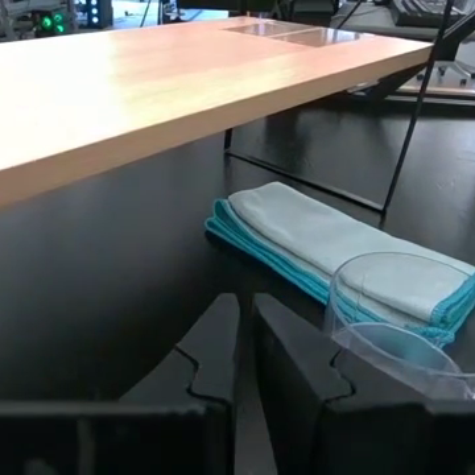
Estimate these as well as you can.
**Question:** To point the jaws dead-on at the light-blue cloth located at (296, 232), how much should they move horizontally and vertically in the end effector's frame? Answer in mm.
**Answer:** right by 61 millimetres and down by 55 millimetres

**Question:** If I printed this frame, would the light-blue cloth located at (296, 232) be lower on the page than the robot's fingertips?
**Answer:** no

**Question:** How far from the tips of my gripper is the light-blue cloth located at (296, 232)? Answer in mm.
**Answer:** 243 millimetres

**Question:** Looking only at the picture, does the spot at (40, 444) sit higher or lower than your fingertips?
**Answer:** lower

